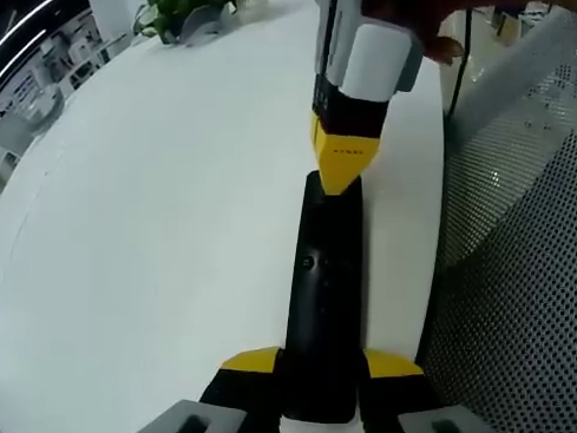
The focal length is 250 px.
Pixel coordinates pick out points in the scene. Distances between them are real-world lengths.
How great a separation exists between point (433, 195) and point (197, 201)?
181 millimetres

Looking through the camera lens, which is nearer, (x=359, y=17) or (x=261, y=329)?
(x=359, y=17)

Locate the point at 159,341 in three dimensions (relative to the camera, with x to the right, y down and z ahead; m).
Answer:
(-0.089, 0.081, 0.135)

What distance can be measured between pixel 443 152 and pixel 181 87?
348mm

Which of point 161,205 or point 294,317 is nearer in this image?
point 294,317

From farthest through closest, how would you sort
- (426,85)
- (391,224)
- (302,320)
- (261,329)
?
(426,85) → (391,224) → (261,329) → (302,320)

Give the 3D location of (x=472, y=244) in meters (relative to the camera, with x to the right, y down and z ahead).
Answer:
(0.123, 0.019, 0.134)

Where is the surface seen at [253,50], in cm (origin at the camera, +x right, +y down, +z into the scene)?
(-6.9, -27.6, 34.7)

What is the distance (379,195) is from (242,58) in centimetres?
31.8

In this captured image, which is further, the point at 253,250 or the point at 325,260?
the point at 253,250

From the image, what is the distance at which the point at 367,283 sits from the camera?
0.454ft

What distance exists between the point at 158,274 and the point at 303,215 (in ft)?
0.371

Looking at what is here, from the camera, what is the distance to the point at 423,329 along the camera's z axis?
11.9 centimetres

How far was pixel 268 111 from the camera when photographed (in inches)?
9.32

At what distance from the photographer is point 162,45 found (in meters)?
0.524

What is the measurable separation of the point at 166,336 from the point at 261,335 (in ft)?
0.218

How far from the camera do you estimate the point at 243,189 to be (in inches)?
7.37

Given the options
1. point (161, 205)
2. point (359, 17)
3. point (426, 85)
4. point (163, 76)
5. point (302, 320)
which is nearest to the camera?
point (359, 17)

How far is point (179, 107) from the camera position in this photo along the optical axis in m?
0.274

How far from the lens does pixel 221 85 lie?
28.7cm

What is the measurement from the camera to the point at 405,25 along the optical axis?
0.220 ft

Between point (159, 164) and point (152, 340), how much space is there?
161 millimetres

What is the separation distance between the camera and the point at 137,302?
0.151m
